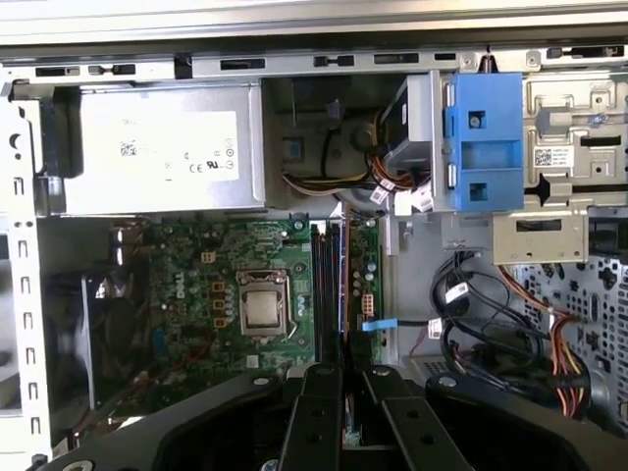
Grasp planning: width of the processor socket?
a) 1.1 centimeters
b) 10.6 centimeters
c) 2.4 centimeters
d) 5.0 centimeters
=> d) 5.0 centimeters
